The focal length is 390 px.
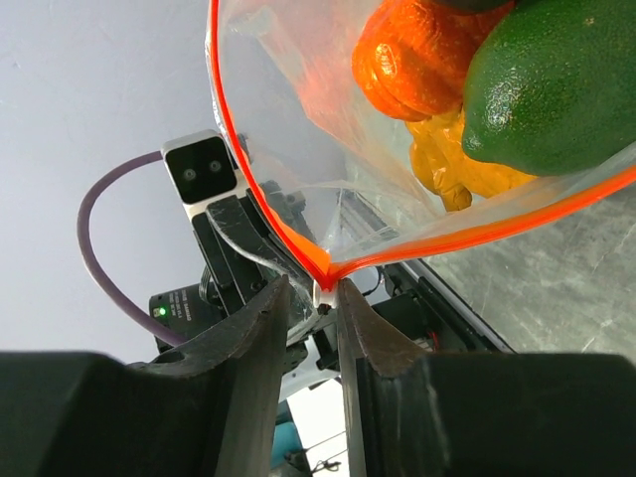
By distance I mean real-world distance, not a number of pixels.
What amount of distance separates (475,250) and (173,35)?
1.567 ft

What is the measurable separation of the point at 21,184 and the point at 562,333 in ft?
2.252

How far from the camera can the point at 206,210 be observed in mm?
245

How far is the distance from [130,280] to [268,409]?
0.651 m

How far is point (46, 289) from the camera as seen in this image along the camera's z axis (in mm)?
635

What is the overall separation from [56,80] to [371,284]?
52.4cm

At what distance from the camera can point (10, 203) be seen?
560mm

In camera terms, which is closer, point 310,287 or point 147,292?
point 310,287

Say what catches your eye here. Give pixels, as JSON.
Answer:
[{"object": "green fruit", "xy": [556, 89]}]

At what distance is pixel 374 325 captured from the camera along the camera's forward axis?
94 millimetres

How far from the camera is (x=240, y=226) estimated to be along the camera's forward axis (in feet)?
0.769

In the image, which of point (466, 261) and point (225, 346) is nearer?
point (225, 346)

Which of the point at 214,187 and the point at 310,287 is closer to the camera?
the point at 310,287

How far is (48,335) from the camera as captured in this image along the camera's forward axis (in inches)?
26.50

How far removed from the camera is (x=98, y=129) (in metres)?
0.550

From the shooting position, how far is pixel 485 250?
0.369 metres

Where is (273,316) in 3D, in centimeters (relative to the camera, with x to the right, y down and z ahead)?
(-1.5, 2.3, 11.2)

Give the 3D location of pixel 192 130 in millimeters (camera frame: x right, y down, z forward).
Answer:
(-202, -161, 590)
